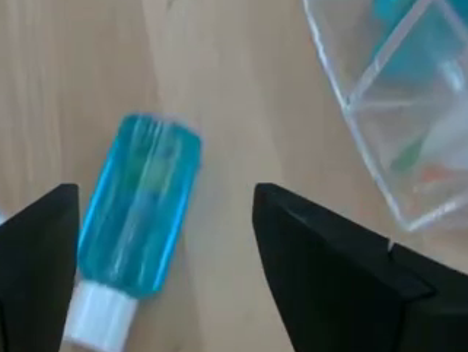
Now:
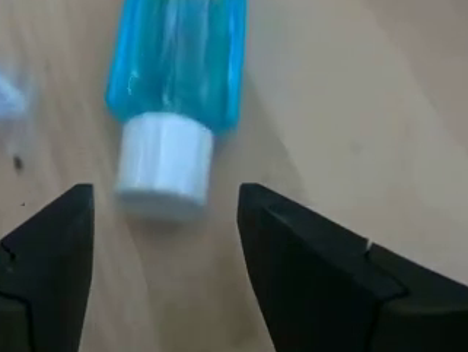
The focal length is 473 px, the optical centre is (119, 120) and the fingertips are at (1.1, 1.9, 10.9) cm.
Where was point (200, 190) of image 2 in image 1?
[117, 349]
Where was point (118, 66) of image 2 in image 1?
[87, 223]
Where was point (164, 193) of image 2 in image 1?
[92, 347]
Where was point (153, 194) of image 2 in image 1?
[86, 345]
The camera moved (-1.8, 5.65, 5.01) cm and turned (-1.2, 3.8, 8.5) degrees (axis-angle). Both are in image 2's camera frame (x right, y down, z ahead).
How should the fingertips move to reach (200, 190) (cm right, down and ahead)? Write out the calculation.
Match in image 1: (117, 349)
Lens distortion: small
With the camera's turn undone = (117, 349) rotated by (1.2, -3.8, -8.5) degrees = (119, 337)
Shift in y = 337 − 190 = 147 px
Pixels from centre = 337 − 120 = 217 px
Depth = (focal length × move down − pixels from centre × move ahead) / shift = (473 × 5.65 − 217 × 5.01) / 147 = (2672.45 − 1087.17) / 147 = 1585.28 / 147 = 10.8 cm
Right of the camera = (x − centre x) × depth / focal length = (200 − 119) × 10.8 / 473 = 1.8 cm
Down from the camera = (y − centre y) × depth / focal length = (190 − 120) × 10.8 / 473 = 1.6 cm
From the fingertips = (right, down, depth) − fingertips = (1.8, 1.6, 10.8) − (1.1, 1.9, 10.9) = (0.7, -0.3, -0.1) cm
Would the fingertips close on that exact spot? yes
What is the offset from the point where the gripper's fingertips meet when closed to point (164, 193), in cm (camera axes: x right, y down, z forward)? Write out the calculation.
Match in image 1: (92, 347)
Lens distortion: small
With the camera's turn undone = (92, 347) rotated by (1.2, -3.8, -8.5) degrees = (94, 340)
Shift in y = 340 − 193 = 147 px
Pixels from centre = 340 − 120 = 220 px
Depth = (focal length × move down − pixels from centre × move ahead) / shift = (473 × 5.65 − 220 × 5.01) / 147 = (2672.45 − 1102.2) / 147 = 1570.25 / 147 = 10.7 cm
Right of the camera = (x − centre x) × depth / focal length = (164 − 119) × 10.7 / 473 = 1.0 cm
Down from the camera = (y − centre y) × depth / focal length = (193 − 120) × 10.7 / 473 = 1.7 cm
From the fingertips = (right, down, depth) − fingertips = (1.0, 1.7, 10.7) − (1.1, 1.9, 10.9) = (-0.1, -0.2, -0.2) cm
Would the fingertips close on that exact spot? yes
